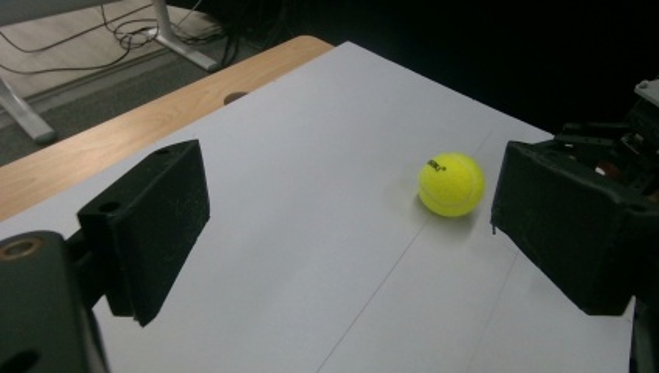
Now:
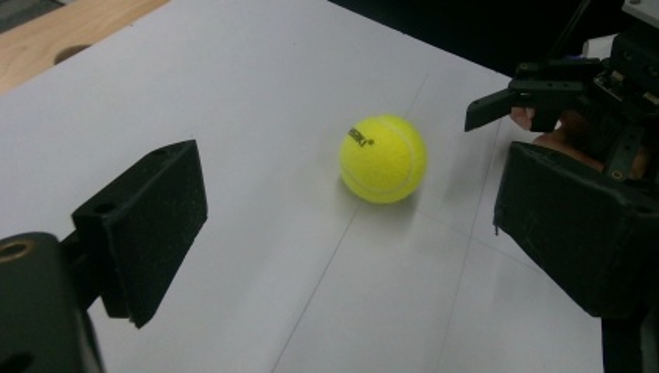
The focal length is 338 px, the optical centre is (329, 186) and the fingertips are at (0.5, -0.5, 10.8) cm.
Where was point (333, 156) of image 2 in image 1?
[413, 181]
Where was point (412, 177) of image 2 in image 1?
[472, 197]
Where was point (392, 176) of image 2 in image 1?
[457, 194]
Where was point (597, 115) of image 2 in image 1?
[624, 165]
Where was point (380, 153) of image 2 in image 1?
[450, 176]
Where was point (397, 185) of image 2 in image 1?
[460, 201]
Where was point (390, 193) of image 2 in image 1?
[455, 207]
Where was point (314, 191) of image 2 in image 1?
[396, 204]
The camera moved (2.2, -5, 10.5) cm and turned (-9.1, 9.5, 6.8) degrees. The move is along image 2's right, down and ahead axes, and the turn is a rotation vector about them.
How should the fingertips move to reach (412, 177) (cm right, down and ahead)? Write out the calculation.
In image 1: (472, 197)
Lens distortion: small
Without the rotation = (472, 197) rotated by (9.1, -9.5, -6.8) degrees = (408, 131)
Disparity in y = 131 - 177 = -46 px
Pixels from centre = 131 - 186 = -55 px
Depth = (focal length * move down - pixels from centre * move ahead) / disparity = (338 * (-5) - (-55) * 10.5) / (-46) = (-1690 - (-577.5)) / (-46) = -1112.5 / (-46) = 24.2 cm
Right of the camera = (x - centre x) * depth / focal length = (412 - 329) * 24.2 / 338 = 5.9 cm
Down from the camera = (y - centre y) * depth / focal length = (177 - 186) * 24.2 / 338 = -0.6 cm
From the fingertips = (right, down, depth) - fingertips = (5.9, -0.6, 24.2) - (0.5, -0.5, 10.8) = (5.4, -0.1, 13.4) cm
Between the fingers? no
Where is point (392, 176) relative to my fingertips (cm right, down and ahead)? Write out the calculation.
In image 1: (457, 194)
Lens distortion: small
Without the rotation = (457, 194) rotated by (9.1, -9.5, -6.8) degrees = (394, 129)
Disparity in y = 129 - 176 = -47 px
Pixels from centre = 129 - 186 = -57 px
Depth = (focal length * move down - pixels from centre * move ahead) / disparity = (338 * (-5) - (-57) * 10.5) / (-47) = (-1690 - (-598.5)) / (-47) = -1091.5 / (-47) = 23.2 cm
Right of the camera = (x - centre x) * depth / focal length = (392 - 329) * 23.2 / 338 = 4.3 cm
Down from the camera = (y - centre y) * depth / focal length = (176 - 186) * 23.2 / 338 = -0.7 cm
From the fingertips = (right, down, depth) - fingertips = (4.3, -0.7, 23.2) - (0.5, -0.5, 10.8) = (3.8, -0.2, 12.4) cm
Between the fingers? no
